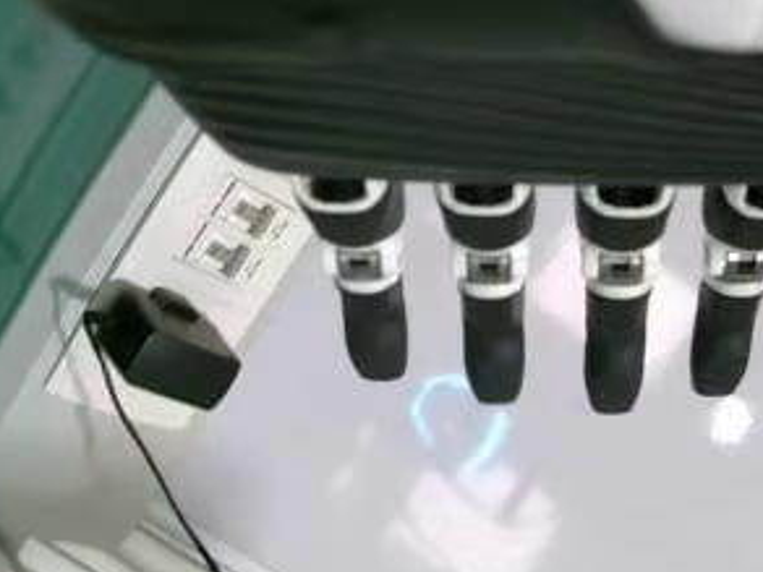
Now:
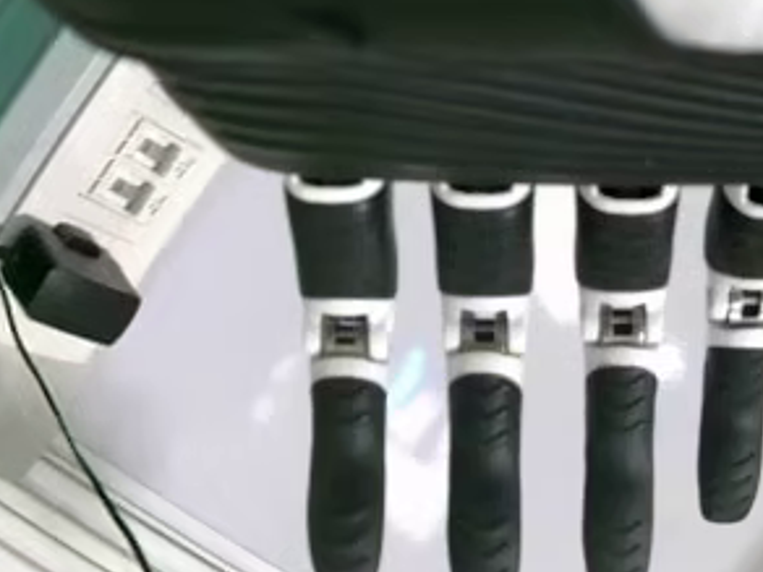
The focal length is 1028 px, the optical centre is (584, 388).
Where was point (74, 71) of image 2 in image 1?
[163, 134]
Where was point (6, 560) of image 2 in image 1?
out of view
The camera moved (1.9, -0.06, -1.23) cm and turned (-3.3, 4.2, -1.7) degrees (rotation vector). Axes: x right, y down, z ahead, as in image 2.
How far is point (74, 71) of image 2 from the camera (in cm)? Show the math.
Same point in image 1: (163, 134)
Lens distortion: too large to triangulate
Estimated depth ≈ 41.9 cm
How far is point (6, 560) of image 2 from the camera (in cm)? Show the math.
Same point in image 1: out of view, so can't triangulate
Estimated depth ≈ 55.1 cm
